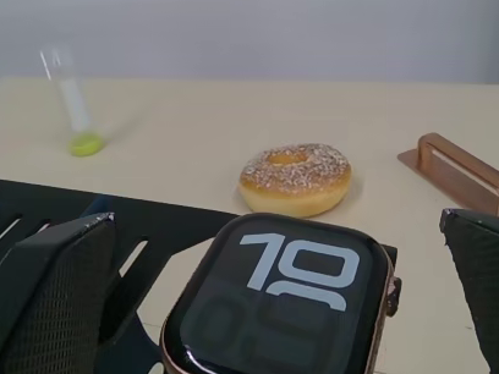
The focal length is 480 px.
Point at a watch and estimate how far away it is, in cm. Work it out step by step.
Position in the image: (272, 331)
Opposite edges: (188, 283), (377, 347)
Apparent size = sqrt((377 - 188)^2 + (347 - 283)^2) = 200 px
Real size ≈ 4.0 cm
Depth = focal length * real size / apparent size = 480 * 4.0 / 200 = 9.6 cm
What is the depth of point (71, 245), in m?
0.079
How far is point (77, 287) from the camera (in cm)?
8.0
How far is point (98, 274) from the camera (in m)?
0.091
